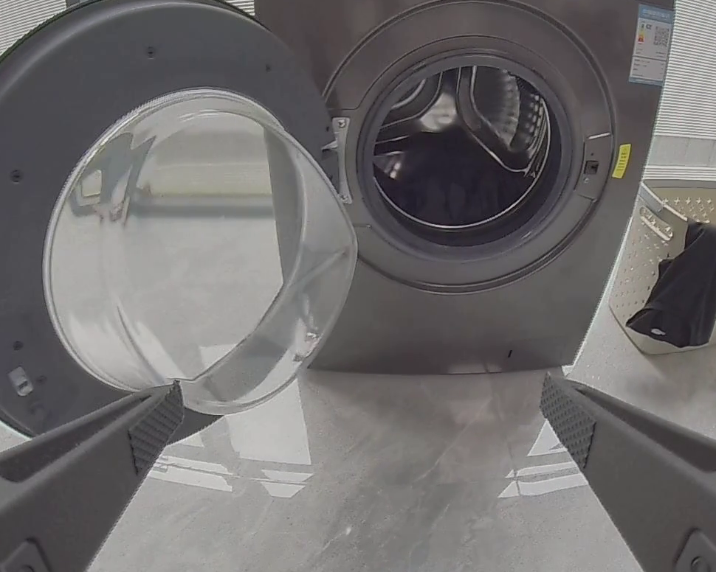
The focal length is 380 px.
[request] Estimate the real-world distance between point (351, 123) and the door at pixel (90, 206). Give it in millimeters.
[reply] approximately 356 mm
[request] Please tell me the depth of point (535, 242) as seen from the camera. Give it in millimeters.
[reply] approximately 591 mm
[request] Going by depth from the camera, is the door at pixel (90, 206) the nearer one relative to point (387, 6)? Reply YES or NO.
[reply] YES
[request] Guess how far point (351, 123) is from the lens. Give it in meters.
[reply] approximately 0.488 m
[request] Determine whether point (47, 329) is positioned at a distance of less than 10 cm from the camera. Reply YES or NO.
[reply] NO
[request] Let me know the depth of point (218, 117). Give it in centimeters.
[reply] approximately 29.7 cm
